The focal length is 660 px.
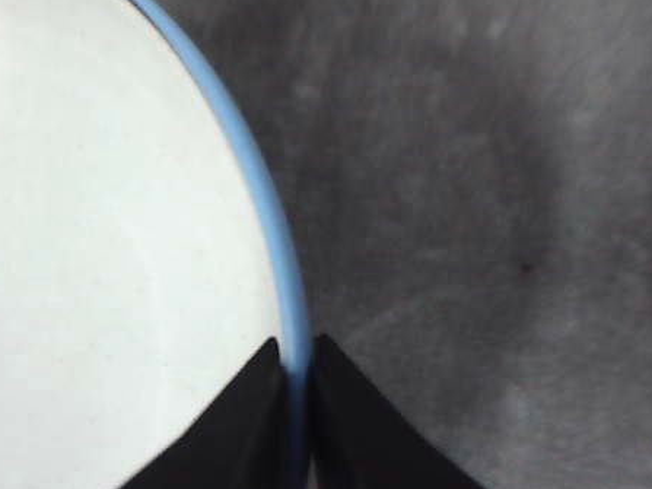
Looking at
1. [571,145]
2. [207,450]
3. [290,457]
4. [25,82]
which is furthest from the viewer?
[571,145]

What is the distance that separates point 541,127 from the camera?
0.672 ft

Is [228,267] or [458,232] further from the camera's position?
[458,232]

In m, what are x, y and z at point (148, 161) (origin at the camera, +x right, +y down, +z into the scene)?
(-0.042, -0.020, 0.152)

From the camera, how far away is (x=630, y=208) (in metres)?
0.192

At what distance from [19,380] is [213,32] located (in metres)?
0.154

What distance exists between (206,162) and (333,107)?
0.098 m

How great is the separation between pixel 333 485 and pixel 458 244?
0.119m

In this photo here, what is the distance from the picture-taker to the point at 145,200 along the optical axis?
0.504ft

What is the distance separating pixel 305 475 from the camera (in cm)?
11.2

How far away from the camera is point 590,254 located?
19.3 cm

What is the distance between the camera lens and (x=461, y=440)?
19.6cm

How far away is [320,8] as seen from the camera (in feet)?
0.799

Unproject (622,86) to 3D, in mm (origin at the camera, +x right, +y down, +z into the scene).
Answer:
(88, -47, 199)

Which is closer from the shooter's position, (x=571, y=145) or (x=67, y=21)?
(x=67, y=21)

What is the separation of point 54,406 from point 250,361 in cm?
8.0

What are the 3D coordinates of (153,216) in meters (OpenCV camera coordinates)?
(-0.040, -0.006, 0.153)

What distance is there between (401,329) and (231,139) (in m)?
0.106

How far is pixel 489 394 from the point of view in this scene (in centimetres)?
19.6

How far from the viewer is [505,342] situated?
19.7 cm

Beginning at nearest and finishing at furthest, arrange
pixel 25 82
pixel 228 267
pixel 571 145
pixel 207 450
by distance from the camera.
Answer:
pixel 207 450 < pixel 228 267 < pixel 25 82 < pixel 571 145

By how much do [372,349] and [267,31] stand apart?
0.420 ft

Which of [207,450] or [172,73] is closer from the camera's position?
[207,450]
